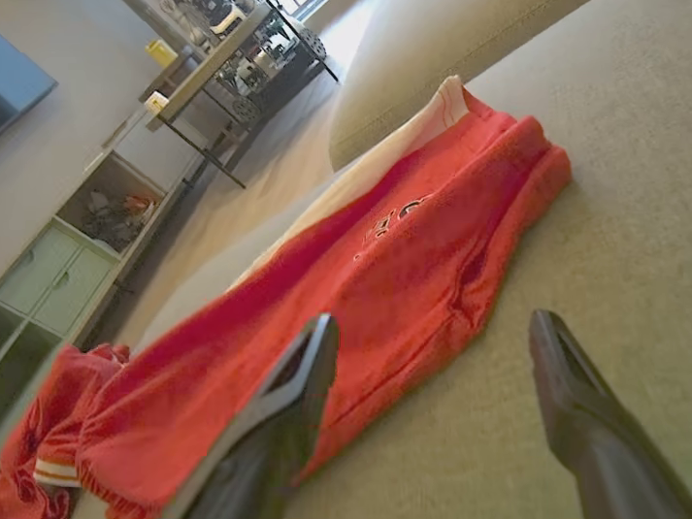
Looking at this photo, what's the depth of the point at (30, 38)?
Around 278cm

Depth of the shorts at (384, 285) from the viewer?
Around 20cm

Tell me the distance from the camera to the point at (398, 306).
Around 20cm

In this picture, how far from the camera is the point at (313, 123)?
Around 217cm

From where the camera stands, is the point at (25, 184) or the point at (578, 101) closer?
The point at (578, 101)

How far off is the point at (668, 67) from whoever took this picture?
Around 21cm

